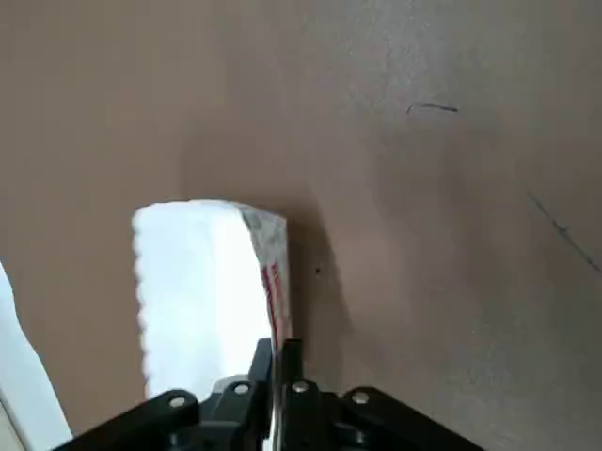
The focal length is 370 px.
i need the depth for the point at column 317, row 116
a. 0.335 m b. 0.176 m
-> b. 0.176 m
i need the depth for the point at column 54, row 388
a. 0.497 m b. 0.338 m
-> b. 0.338 m
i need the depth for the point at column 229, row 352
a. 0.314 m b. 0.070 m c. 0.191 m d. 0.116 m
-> c. 0.191 m
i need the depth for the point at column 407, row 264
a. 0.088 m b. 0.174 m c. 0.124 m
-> b. 0.174 m
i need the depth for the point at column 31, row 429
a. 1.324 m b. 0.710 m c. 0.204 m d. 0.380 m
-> d. 0.380 m
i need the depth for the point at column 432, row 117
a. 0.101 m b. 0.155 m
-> b. 0.155 m
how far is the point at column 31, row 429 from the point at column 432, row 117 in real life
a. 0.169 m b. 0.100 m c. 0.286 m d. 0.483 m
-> d. 0.483 m
